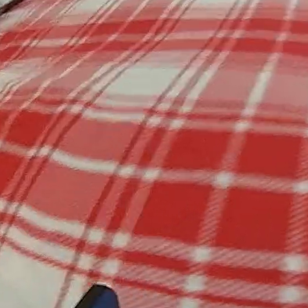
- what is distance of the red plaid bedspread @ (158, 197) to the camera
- 17.1 centimetres.
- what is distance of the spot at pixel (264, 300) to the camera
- 12.0 centimetres.
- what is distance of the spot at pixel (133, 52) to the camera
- 29.5 centimetres.
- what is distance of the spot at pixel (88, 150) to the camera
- 20.8 centimetres.
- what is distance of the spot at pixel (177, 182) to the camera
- 17.5 centimetres.
